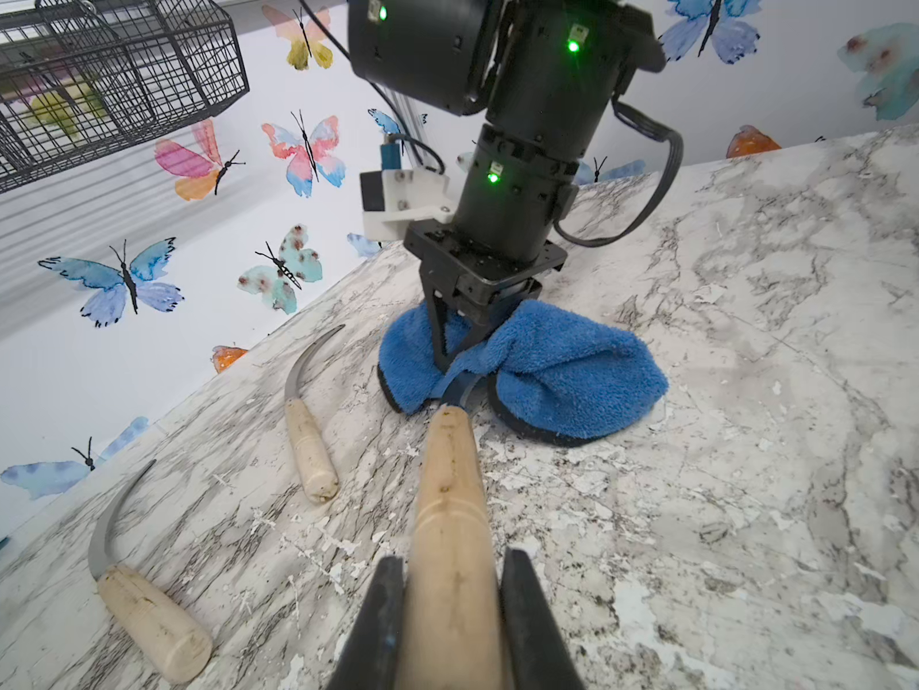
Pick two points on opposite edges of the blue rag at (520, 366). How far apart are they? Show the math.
Physical size ≈ 19.1 cm
Edges: (383, 339), (661, 395)
Size in the image = √((661 - 383)² + (395 - 339)²) = 284 px
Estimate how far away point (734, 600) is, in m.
0.15
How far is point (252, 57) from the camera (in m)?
0.59
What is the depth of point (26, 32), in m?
0.40
